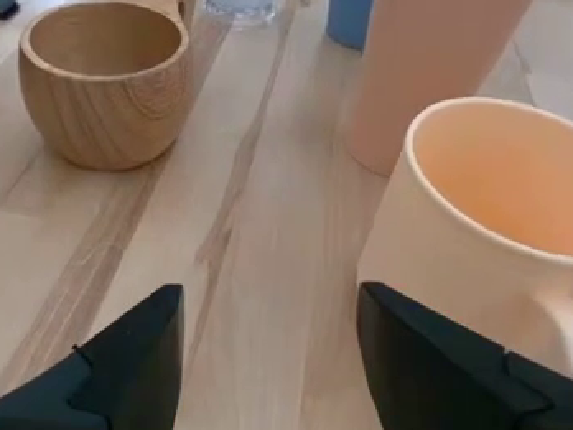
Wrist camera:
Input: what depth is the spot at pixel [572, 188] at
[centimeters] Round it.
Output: 22 centimeters.
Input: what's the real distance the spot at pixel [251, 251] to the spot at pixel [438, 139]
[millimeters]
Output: 102 millimeters.
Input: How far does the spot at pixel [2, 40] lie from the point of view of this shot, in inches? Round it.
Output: 14 inches.
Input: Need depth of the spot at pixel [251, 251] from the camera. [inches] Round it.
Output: 11 inches.
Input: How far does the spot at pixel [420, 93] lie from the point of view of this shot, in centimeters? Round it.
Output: 28 centimeters.
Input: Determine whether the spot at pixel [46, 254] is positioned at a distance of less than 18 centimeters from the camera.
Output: No.
